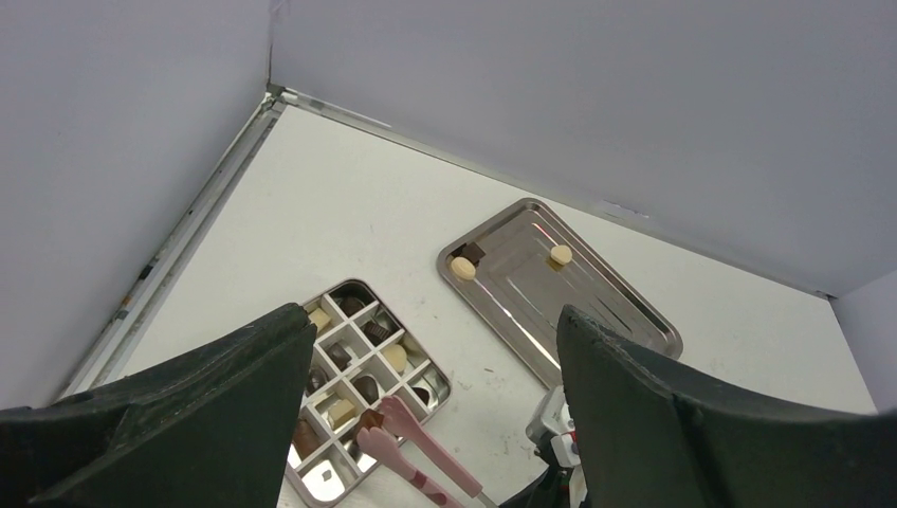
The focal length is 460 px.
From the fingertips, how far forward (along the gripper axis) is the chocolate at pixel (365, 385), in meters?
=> Around 0.126 m.
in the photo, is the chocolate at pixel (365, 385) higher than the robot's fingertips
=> No.
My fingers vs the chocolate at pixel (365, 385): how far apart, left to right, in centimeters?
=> Left: 8.4 cm.
